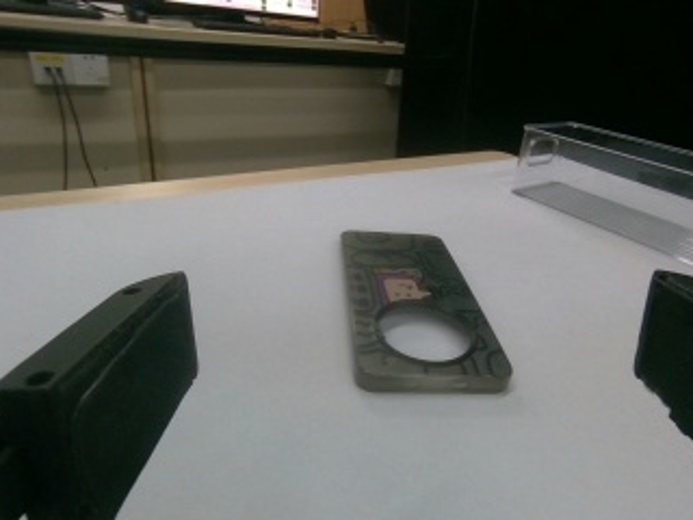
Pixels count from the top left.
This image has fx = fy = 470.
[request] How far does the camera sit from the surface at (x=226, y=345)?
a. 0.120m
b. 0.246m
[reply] b. 0.246m
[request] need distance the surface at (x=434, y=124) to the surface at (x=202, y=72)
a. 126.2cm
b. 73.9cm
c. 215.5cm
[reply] b. 73.9cm
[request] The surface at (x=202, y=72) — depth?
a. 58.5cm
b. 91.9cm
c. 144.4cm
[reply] c. 144.4cm
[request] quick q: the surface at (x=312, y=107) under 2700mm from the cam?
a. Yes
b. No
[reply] a. Yes
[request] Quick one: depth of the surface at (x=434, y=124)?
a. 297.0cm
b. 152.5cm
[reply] b. 152.5cm
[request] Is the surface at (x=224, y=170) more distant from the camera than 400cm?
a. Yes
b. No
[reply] b. No
